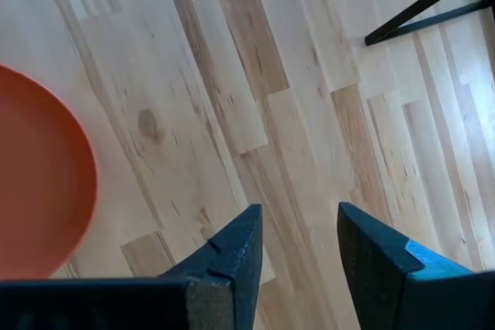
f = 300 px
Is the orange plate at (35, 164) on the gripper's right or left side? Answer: Left
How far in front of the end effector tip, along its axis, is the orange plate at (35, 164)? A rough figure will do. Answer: About 0.15m
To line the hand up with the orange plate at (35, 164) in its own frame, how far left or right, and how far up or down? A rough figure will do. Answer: Left by 0.22m, then down by 0.04m
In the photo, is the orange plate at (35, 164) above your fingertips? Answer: Yes
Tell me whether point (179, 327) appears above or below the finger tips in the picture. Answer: Below
